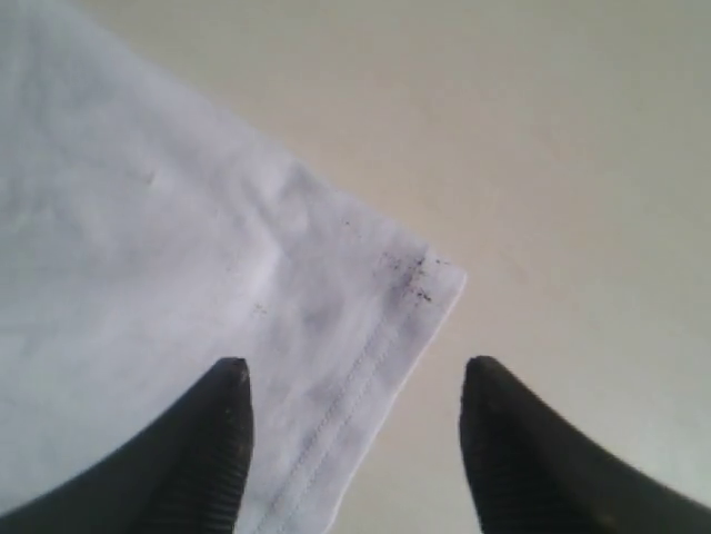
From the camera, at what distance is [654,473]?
268 mm

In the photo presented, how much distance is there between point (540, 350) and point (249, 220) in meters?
0.15

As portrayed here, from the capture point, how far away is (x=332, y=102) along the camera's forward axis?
0.755ft

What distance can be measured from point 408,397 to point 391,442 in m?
0.02

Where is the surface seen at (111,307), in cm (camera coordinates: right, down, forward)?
(-8.4, 2.1, 19.1)

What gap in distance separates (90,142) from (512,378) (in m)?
0.16

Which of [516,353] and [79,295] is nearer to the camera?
[79,295]

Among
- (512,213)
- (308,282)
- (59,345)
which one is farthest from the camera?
(512,213)

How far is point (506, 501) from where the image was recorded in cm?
9.2

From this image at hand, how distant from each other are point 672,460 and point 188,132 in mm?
273

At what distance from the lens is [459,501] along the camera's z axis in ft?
0.76

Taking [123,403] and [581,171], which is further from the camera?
[581,171]

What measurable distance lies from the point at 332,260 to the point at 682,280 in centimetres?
19.4

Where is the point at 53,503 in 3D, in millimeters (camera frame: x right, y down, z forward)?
(-36, 31, 66)

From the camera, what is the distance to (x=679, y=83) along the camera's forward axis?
12.10 inches

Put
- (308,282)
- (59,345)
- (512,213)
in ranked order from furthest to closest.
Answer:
(512,213), (308,282), (59,345)

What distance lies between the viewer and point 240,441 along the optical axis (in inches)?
4.24

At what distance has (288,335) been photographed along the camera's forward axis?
21.2 centimetres

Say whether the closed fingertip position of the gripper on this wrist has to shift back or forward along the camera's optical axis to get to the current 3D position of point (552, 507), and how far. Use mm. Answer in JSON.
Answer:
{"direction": "back", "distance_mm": 48}

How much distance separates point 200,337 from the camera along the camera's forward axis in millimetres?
201

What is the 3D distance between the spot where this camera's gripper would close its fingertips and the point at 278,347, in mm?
96

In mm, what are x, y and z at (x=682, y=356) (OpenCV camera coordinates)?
(169, 56, 284)

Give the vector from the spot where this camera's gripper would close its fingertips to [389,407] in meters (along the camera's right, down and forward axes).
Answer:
(0.013, 0.032, 0.104)

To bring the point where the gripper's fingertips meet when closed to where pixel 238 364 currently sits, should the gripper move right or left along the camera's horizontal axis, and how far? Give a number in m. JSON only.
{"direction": "left", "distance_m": 0.025}

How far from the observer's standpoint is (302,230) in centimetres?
21.9

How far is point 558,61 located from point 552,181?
0.06 metres

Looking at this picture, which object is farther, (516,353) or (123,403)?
(516,353)
